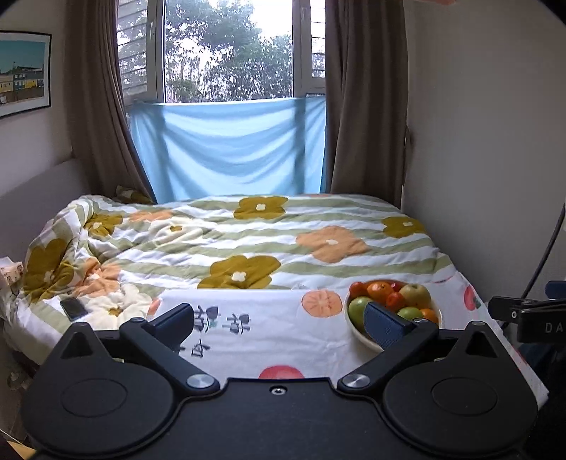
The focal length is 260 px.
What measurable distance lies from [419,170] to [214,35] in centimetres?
153.3

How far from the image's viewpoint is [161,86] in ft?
4.50

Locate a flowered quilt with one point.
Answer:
(248, 240)

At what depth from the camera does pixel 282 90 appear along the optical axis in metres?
1.49

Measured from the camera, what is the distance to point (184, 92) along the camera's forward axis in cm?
143.2

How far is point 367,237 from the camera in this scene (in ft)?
3.65

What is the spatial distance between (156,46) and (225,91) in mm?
603

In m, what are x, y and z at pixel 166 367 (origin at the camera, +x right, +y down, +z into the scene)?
(-0.033, 0.035, 0.066)

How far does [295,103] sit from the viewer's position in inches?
59.53

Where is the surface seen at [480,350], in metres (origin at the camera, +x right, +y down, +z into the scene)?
(0.077, 0.040, 0.072)

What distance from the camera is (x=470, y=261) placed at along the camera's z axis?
96.6 cm

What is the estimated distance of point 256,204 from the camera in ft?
4.56

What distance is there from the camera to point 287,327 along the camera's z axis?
0.47m

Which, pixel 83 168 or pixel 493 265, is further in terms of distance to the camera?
pixel 83 168

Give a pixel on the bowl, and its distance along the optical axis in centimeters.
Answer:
(357, 334), 40.3 centimeters

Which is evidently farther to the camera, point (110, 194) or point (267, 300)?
point (110, 194)

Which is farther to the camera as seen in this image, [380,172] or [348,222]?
[380,172]

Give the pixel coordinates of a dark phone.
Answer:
(73, 308)

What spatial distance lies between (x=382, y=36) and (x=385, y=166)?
865mm

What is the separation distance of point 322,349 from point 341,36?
1603 mm
